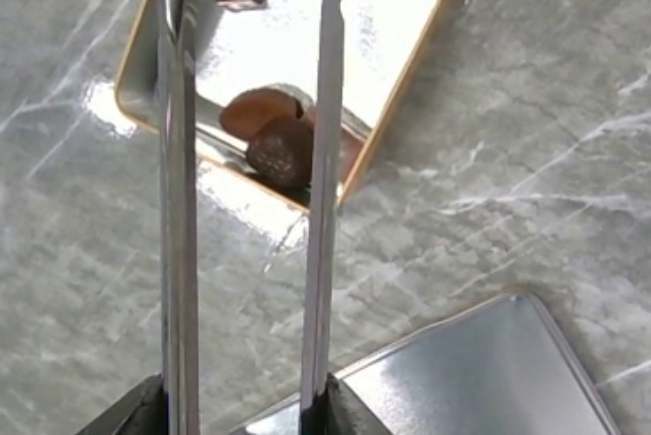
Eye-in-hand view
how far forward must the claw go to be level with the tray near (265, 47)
8.9 in
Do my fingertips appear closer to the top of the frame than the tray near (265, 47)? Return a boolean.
false
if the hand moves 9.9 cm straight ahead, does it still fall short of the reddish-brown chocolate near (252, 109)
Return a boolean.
true
